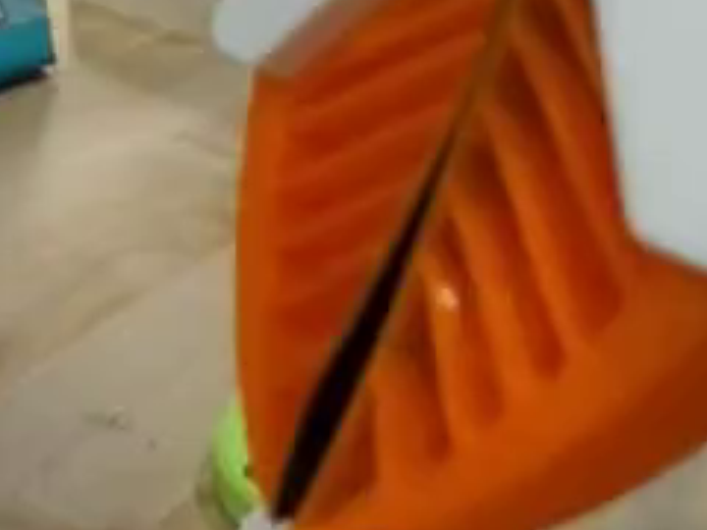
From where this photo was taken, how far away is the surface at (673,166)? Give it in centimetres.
9.8 centimetres
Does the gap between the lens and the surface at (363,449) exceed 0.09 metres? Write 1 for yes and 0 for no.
1
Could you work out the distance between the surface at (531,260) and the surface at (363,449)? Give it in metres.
0.033 metres
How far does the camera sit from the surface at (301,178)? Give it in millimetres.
155 millimetres
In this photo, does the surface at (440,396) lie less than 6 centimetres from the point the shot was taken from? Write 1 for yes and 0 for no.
0
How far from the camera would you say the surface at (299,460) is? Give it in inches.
5.7 inches
